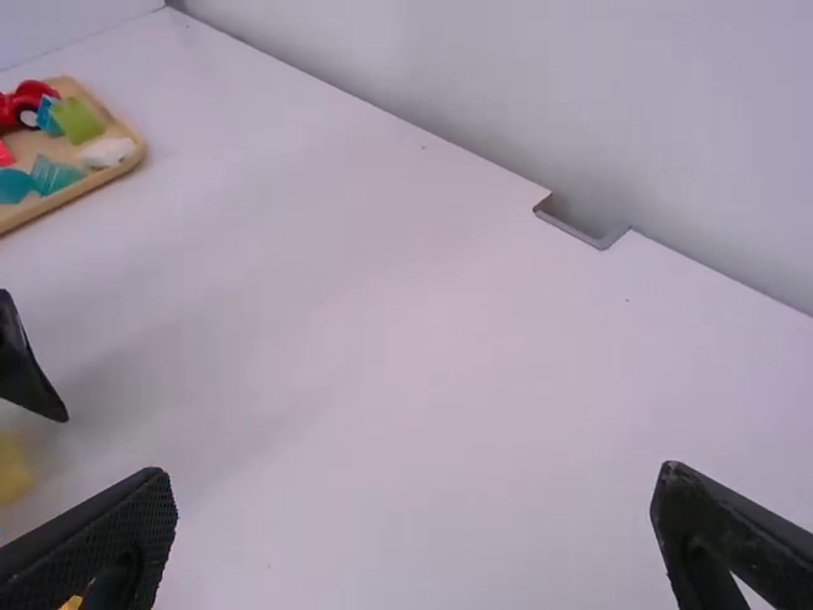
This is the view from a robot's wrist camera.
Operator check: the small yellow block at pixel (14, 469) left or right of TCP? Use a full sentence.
Compared with the jaws, the small yellow block at pixel (14, 469) is off to the left.
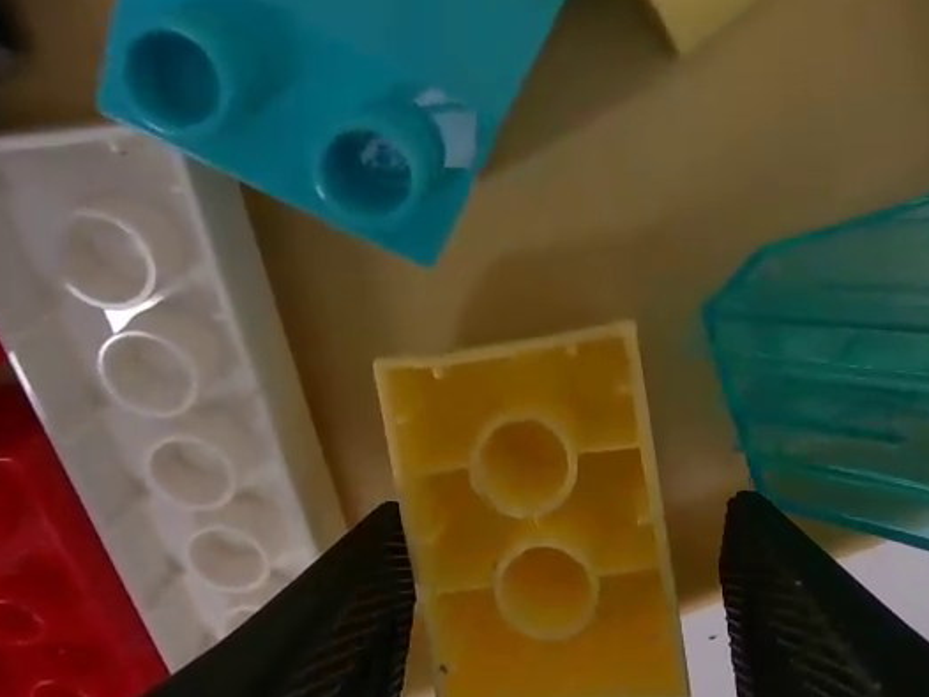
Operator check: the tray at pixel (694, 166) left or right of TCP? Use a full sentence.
Compared with the jaws, the tray at pixel (694, 166) is off to the right.
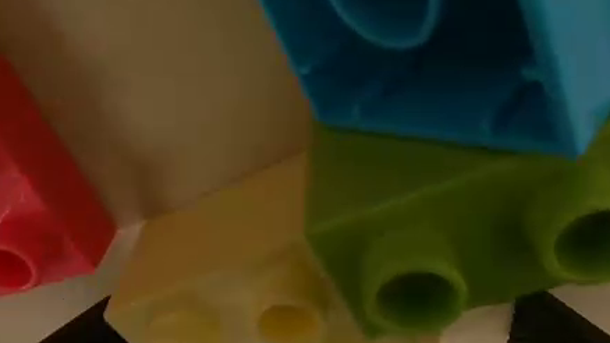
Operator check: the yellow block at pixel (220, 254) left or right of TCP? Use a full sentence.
Compared with the jaws, the yellow block at pixel (220, 254) is off to the left.
